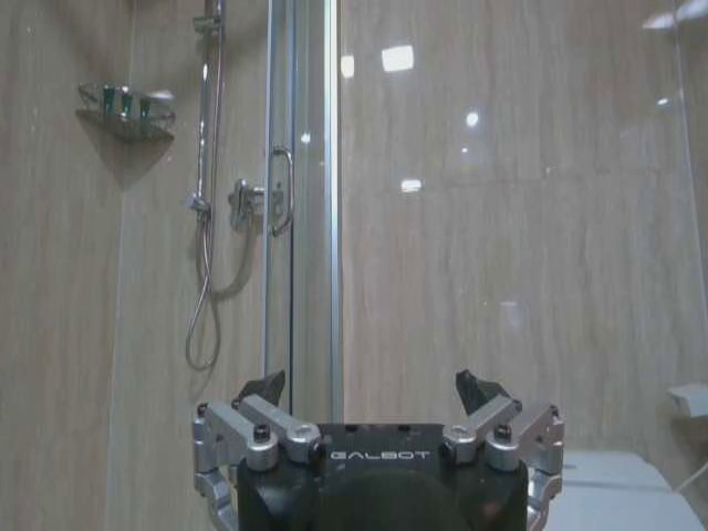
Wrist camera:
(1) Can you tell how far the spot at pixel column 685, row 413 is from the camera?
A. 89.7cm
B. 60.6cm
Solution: A
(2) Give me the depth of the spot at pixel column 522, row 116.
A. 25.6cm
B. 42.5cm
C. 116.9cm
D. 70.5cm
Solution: C
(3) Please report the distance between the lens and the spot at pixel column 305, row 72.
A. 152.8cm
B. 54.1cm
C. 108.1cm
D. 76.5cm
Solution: C
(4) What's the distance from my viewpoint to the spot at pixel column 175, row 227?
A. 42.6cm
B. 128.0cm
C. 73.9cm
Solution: B
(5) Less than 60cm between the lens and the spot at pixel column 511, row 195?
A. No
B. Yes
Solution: A
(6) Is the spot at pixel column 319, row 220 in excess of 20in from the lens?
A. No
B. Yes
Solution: B
